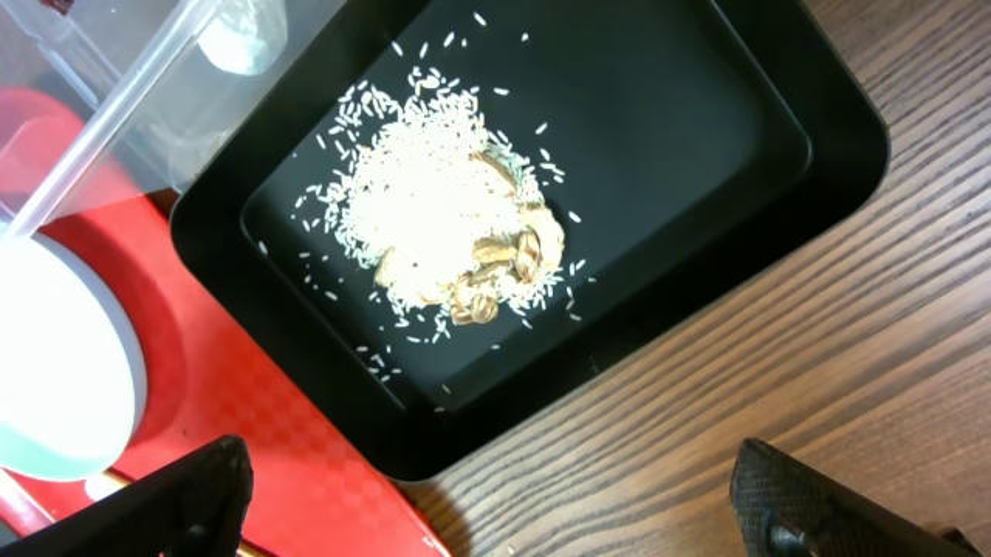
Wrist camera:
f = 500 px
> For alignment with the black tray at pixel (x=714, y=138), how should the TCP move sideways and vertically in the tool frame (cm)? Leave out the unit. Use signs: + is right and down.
+9.9, -3.5
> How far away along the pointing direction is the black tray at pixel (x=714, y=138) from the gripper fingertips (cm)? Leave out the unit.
15.7
